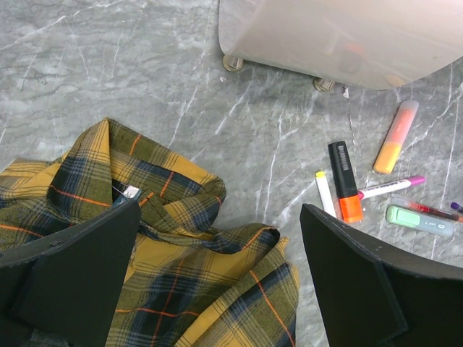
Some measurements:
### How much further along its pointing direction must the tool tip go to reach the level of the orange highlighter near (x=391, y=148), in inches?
7.7 inches

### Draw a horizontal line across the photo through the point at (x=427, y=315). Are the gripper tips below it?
no

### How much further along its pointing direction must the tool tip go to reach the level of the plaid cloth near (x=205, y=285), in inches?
0.6 inches

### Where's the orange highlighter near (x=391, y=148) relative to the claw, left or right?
right

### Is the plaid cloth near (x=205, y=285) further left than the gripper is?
yes

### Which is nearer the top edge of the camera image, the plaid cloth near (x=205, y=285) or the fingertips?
the fingertips

